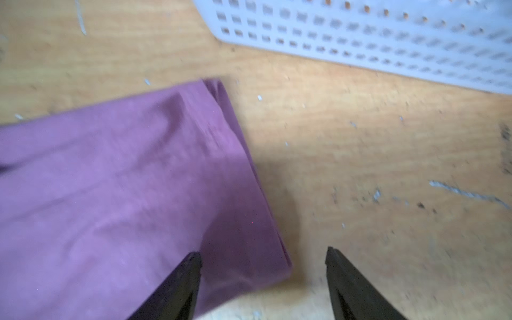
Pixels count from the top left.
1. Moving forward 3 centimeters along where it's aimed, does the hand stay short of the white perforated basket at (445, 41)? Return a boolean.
true
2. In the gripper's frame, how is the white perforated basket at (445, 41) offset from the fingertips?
0.116 meters right, 0.099 meters up, 0.068 meters forward
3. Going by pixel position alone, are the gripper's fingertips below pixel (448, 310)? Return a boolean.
false
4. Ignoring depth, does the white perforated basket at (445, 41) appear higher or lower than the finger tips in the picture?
higher
